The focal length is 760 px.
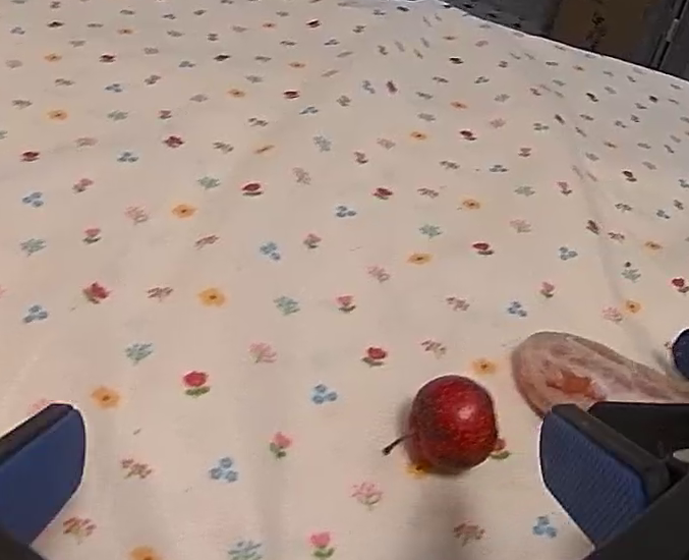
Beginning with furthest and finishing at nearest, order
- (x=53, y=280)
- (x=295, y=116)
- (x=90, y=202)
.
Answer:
(x=295, y=116) → (x=90, y=202) → (x=53, y=280)

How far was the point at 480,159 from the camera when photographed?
331 mm

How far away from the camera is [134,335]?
0.214 metres

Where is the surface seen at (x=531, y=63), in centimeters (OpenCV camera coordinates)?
(11.1, -12.6, 42.6)

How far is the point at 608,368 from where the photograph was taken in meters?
0.222

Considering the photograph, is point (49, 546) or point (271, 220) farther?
point (271, 220)

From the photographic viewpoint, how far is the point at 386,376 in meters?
0.224

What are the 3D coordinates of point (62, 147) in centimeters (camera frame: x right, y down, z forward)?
(-10.8, -5.0, 27.4)

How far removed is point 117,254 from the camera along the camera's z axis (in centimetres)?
23.6

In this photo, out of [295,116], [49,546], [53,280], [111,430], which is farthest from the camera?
[295,116]

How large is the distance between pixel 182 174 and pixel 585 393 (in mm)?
160

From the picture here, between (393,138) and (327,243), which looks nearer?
(327,243)

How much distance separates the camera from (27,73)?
308 mm

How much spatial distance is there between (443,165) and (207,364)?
0.154 metres

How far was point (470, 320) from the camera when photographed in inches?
9.92

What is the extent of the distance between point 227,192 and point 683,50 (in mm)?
1105

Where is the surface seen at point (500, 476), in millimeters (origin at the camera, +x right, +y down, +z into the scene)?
(44, 56, 207)

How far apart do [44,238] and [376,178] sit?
0.133 metres

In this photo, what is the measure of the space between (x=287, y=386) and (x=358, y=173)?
0.117 meters

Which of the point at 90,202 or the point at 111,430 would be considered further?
the point at 90,202

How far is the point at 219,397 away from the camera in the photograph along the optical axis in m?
0.203

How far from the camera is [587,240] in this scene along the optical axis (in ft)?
0.971

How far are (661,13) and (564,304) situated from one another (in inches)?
89.00
